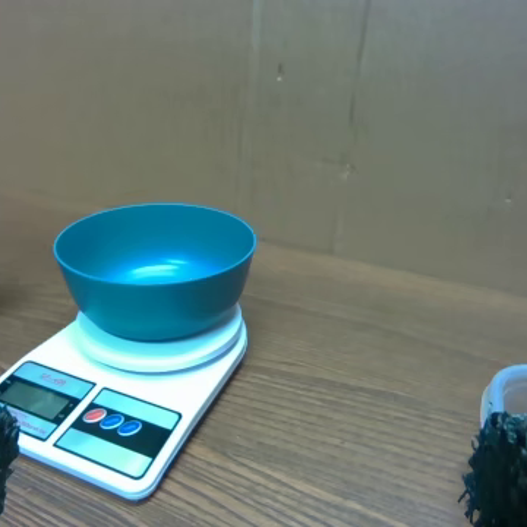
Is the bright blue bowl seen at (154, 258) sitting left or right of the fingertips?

Left!

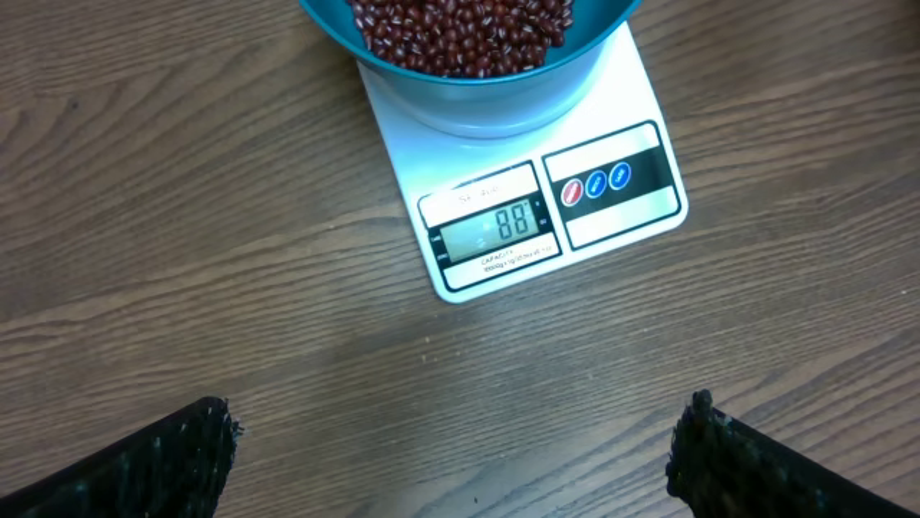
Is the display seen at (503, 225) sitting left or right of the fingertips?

Right!

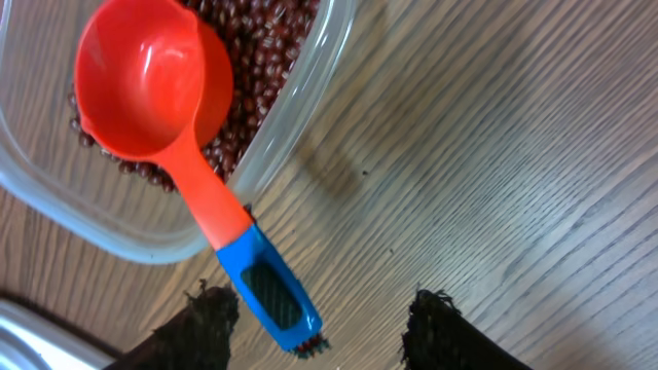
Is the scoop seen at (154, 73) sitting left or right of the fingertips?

Left!

